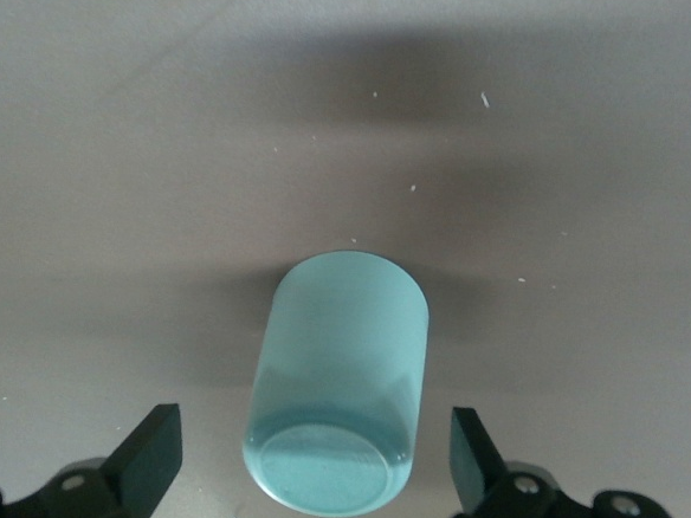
Input: which one is more distant the spot at (x=417, y=220) or the mint cup near (x=338, y=380)
Return JSON.
Output: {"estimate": "spot at (x=417, y=220)"}
Input: What is the distance between the camera and the spot at (x=47, y=502)? Measure in centimetres. Return JSON.
Output: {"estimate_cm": 10.1}
Input: If I'm looking through this camera, how far away is the spot at (x=672, y=438)? Measure in centimetres. Return JSON.
Output: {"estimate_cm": 23.6}
Input: how far between the mint cup near (x=338, y=380) and the spot at (x=349, y=390)
Measure in centimetres. Return JSON.
Output: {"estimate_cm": 0.5}
Input: Which has more distance from the camera: the spot at (x=349, y=390) or the spot at (x=531, y=271)? Return JSON.
Output: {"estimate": "spot at (x=531, y=271)"}
Input: Give me the depth of the spot at (x=439, y=257). Measure in centimetres. Return JSON.
Output: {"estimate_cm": 20.0}
Input: Looking at this photo, what's the depth of the spot at (x=258, y=504)? Measure in centimetres. Return JSON.
Output: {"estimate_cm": 29.9}
